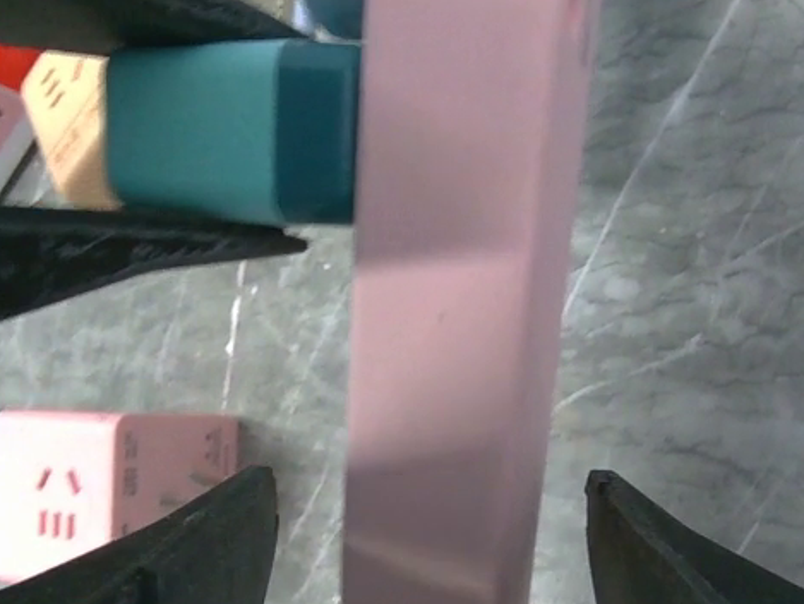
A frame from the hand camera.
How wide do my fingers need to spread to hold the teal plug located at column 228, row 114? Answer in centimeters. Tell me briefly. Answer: About 2.5 centimetres across.
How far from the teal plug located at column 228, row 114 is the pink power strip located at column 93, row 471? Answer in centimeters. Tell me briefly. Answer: Looks like 16.2 centimetres.
